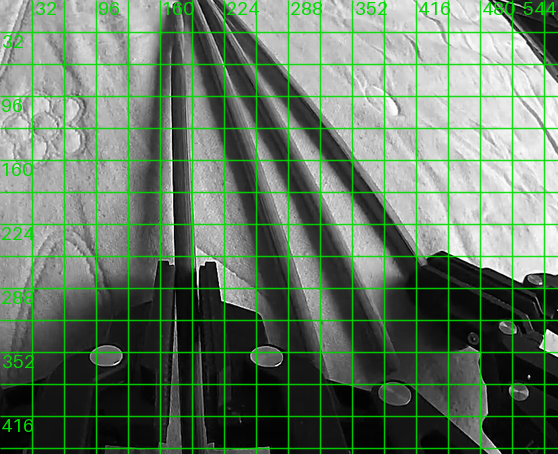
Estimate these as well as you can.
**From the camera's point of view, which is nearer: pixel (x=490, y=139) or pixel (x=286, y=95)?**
pixel (x=286, y=95)

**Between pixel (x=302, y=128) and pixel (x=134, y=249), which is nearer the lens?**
pixel (x=134, y=249)

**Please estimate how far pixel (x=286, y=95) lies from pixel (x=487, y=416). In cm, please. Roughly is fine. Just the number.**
16

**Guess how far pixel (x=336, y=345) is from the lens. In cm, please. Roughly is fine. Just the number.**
15

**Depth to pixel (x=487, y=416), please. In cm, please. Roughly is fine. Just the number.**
11

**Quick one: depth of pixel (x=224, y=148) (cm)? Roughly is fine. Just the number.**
17

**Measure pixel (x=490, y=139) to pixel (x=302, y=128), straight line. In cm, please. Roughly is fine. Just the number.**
14

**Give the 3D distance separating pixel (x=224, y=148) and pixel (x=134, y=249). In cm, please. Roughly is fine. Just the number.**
6

